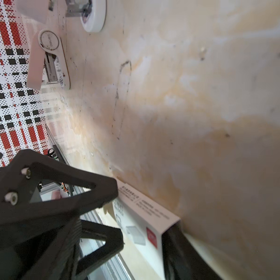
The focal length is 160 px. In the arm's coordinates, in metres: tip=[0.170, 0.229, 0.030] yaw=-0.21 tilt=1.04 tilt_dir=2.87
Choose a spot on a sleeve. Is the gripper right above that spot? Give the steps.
Sleeve: at (144, 216)
Going straight down, the gripper lands at: (132, 218)
Offset right in the picture: about 0.009 m
Offset up in the picture: about 0.010 m
Picture right, in the arm's axes = (cos(yaw), sin(yaw)) = (cos(-0.21), sin(-0.21)) = (0.978, -0.208)
Picture up, in the arm's axes = (-sin(yaw), cos(yaw)) = (0.208, 0.978)
Move = offset right * picture right + offset up * picture up = 0.009 * (0.978, -0.208) + 0.010 * (0.208, 0.978) = (0.011, 0.008) m
Goal = tip + move = (0.170, 0.229) + (0.011, 0.008) = (0.181, 0.237) m
Distance to move = sqrt(0.011^2 + 0.008^2) = 0.014 m
Lined up (within 0.02 m)? 0.014 < 0.02, so yes
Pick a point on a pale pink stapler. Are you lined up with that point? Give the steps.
Pale pink stapler: at (50, 63)
Going straight down, the gripper lands at: (132, 218)
Offset right in the picture: about -0.170 m
Offset up in the picture: about 0.084 m
Picture right, in the arm's axes = (cos(yaw), sin(yaw)) = (cos(-0.21), sin(-0.21)) = (0.978, -0.208)
Picture up, in the arm's axes = (-sin(yaw), cos(yaw)) = (0.208, 0.978)
Move = offset right * picture right + offset up * picture up = -0.170 * (0.978, -0.208) + 0.084 * (0.208, 0.978) = (-0.149, 0.118) m
Goal = tip + move = (0.170, 0.229) + (-0.149, 0.118) = (0.021, 0.347) m
Distance to move = sqrt((-0.149)^2 + 0.118^2) = 0.190 m
Lined up (within 0.02 m)? 0.190 >= 0.02, so no
